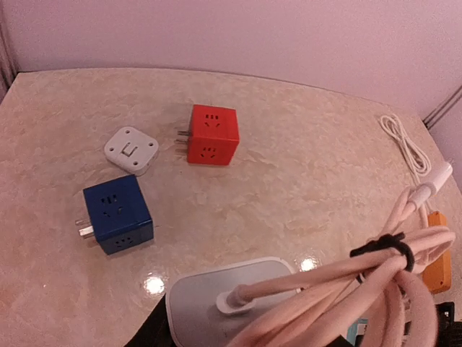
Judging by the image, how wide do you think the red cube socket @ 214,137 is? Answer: 6.0 centimetres
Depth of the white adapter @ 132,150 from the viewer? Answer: 31.5 centimetres
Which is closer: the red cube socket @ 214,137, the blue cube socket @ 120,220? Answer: the blue cube socket
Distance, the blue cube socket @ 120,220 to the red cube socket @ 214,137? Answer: 14.7 centimetres
